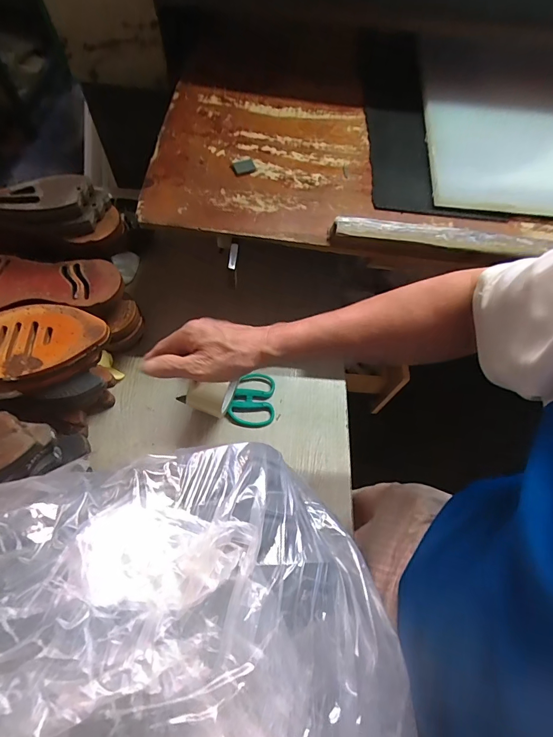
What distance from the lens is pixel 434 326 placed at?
377mm

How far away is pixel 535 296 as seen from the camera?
0.285 m

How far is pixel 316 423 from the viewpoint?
61.9 cm

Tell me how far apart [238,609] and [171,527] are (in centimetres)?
6.1

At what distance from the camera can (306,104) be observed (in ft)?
2.075

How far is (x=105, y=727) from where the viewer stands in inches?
7.25

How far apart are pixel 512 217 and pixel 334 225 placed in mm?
272

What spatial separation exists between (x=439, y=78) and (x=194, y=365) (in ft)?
2.251

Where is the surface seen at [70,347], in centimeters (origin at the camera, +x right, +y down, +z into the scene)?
(-25.5, -2.6, 47.4)

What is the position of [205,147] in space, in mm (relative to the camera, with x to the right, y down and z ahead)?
(-110, -344, 594)

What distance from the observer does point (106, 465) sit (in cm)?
56.8

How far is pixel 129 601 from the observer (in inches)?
8.28

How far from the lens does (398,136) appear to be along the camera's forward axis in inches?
24.19

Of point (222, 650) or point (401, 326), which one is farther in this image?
point (401, 326)

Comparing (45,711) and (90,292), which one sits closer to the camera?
(45,711)

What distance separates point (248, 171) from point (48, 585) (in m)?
0.557

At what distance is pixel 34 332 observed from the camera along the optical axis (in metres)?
0.483

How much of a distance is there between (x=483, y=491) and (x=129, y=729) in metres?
0.343

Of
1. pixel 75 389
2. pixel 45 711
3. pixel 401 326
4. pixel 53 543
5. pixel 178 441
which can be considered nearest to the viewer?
pixel 45 711

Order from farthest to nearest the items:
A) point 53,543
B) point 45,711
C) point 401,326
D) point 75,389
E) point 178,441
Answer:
1. point 178,441
2. point 75,389
3. point 401,326
4. point 53,543
5. point 45,711

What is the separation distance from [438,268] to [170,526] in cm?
48.6

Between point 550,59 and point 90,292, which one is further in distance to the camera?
point 550,59

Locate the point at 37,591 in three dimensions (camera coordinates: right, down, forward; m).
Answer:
(-0.126, 0.118, 0.202)
